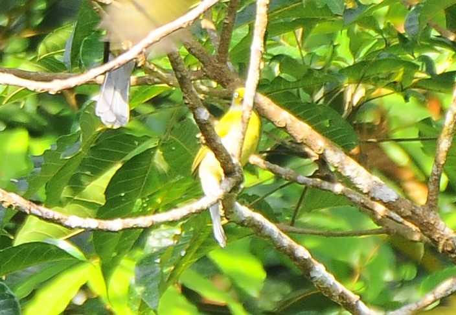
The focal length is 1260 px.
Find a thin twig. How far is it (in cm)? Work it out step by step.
Location: (332, 232)
Endpoints: (278, 227), (388, 233)
Span in pixels = √((388 - 278)² + (233 - 227)²) = 110 px
Real span ≈ 8.8 cm
Depth = focal length × real span / span in pixels = 1260 × 8.8 / 110 = 100.8 cm
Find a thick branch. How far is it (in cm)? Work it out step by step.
Location: (350, 194)
Endpoints: (251, 157), (422, 236)
Span in pixels = √((422 - 251)² + (236 - 157)²) = 188 px
Real span ≈ 14.5 cm
Depth = focal length × real span / span in pixels = 1260 × 14.5 / 188 = 97.2 cm
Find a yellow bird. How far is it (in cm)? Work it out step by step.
Location: (230, 144)
Endpoints: (215, 238), (243, 89)
Span in pixels = √((243 - 215)² + (238 - 89)²) = 152 px
Real span ≈ 12.6 cm
Depth = focal length × real span / span in pixels = 1260 × 12.6 / 152 = 104.4 cm
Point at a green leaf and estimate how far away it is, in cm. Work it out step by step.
Location: (35, 277)
Endpoints: (10, 287), (77, 260)
Span in pixels = √((77 - 10)² + (287 - 260)²) = 72 px
Real span ≈ 6.3 cm
Depth = focal length × real span / span in pixels = 1260 × 6.3 / 72 = 110.2 cm
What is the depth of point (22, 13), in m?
1.283
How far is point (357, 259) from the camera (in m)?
1.129
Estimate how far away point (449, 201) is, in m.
1.193
